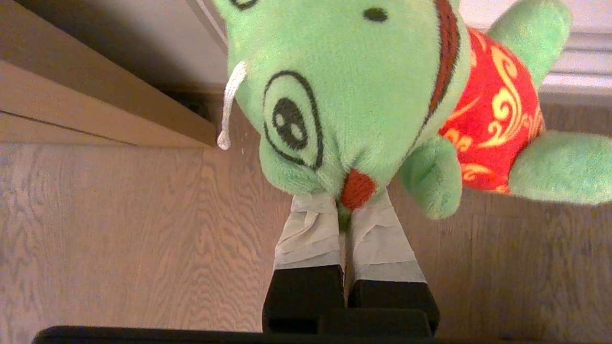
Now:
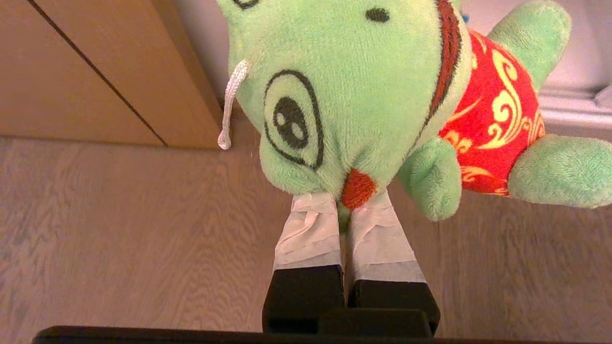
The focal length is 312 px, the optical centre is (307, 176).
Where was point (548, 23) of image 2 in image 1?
moved
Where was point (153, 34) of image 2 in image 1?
[37, 78]
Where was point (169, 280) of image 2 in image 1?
[168, 300]
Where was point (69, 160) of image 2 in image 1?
[26, 165]
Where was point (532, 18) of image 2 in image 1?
moved
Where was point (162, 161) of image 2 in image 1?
[136, 162]
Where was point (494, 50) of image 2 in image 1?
moved
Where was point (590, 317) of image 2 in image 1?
out of view
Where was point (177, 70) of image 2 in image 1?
[105, 105]
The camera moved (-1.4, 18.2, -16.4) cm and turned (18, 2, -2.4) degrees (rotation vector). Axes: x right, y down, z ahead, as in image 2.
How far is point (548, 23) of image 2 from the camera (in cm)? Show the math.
Same point in image 1: it moved, so can't triangulate
Depth by eye ≈ 13.7 cm
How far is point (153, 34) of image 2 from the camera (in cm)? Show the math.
Same point in image 1: (37, 78)
Lens distortion: small
Corrected for the turn = (37, 78) rotated by (-18, -2, 2.4) degrees = (35, 167)
Shift in y = 167 - 34 = 133 px
Pixels from centre = 167 - 176 = -9 px
Depth = (focal length * move down - pixels from centre * move ahead) / shift = (312 * 18.2 - (-9) * (-16.4)) / 133 = (5678.4 - 147.6) / 133 = 5530.8 / 133 = 41.6 cm
